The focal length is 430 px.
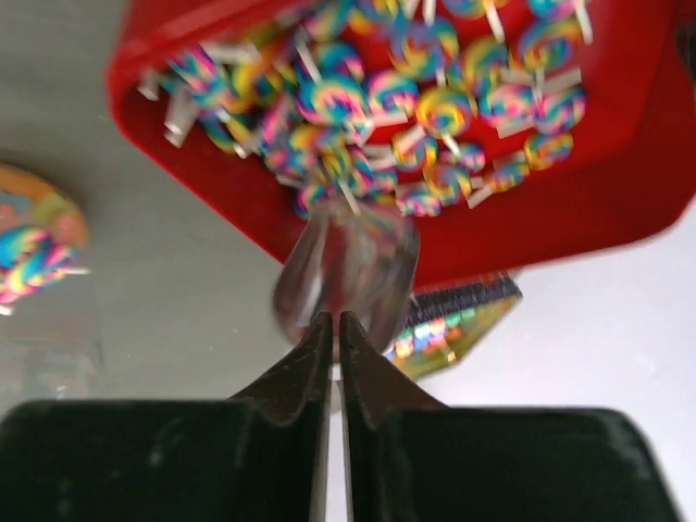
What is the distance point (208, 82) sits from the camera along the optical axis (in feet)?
0.47

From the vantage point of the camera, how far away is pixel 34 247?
161 mm

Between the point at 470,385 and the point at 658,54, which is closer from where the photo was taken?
the point at 658,54

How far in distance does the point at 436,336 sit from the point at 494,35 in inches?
16.78

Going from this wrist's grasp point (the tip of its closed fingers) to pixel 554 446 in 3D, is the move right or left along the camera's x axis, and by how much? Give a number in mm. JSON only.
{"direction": "right", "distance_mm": 19}

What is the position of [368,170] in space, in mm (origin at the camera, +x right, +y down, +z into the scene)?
(10, -49, 221)

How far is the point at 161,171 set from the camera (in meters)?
0.21

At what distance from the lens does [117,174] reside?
0.20 metres

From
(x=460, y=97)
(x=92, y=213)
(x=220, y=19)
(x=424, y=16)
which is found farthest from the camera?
(x=92, y=213)

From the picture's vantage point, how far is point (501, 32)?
169 mm

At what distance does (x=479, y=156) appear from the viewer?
0.748 feet

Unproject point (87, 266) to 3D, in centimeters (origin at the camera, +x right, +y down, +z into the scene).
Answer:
(-14.5, 0.1, 23.5)

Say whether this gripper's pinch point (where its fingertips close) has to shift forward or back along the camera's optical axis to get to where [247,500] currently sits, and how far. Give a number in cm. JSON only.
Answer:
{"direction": "back", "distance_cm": 11.5}

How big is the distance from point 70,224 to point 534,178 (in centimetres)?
24.5

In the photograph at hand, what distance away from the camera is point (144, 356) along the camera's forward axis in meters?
0.34

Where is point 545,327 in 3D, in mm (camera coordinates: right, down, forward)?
(250, 80, 538)

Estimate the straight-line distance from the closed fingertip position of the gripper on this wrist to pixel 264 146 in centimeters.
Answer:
8.9

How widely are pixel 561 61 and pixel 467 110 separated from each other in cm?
4.4

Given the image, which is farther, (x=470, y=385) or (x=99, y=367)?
(x=470, y=385)

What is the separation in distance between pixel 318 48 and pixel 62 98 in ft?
0.34

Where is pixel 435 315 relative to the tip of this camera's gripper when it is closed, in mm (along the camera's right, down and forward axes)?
(83, 26, 238)

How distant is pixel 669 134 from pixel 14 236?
0.881 ft

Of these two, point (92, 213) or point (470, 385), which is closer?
point (92, 213)

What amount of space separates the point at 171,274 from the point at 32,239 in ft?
0.38

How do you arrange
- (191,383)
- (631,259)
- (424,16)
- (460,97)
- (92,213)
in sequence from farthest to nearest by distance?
1. (631,259)
2. (191,383)
3. (92,213)
4. (460,97)
5. (424,16)

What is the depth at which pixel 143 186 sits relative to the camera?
0.21 meters

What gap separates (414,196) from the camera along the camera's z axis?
0.798 feet
